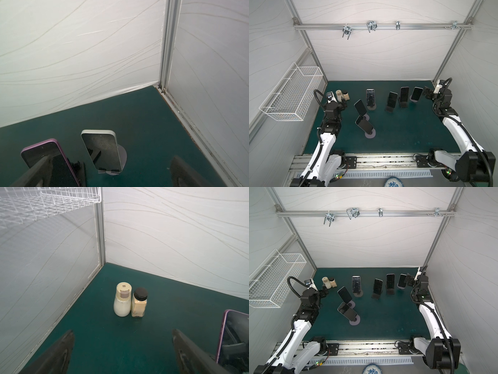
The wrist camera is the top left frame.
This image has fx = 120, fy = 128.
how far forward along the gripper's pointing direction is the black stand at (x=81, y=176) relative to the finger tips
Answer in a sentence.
The approach-axis offset between the TCP and the black stand at (x=81, y=176) is 14.3 centimeters.

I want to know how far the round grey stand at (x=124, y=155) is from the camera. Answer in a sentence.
In camera coordinates, the round grey stand at (x=124, y=155) has a depth of 36.2 centimeters.

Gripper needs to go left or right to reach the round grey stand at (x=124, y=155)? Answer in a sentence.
Aligning the TCP with the round grey stand at (x=124, y=155) requires a shift to the right.

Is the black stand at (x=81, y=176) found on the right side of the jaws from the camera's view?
No

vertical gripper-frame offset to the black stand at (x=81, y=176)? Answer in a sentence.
In the wrist camera image, the vertical offset of the black stand at (x=81, y=176) from the gripper's pointing line is 25.6 centimeters down.

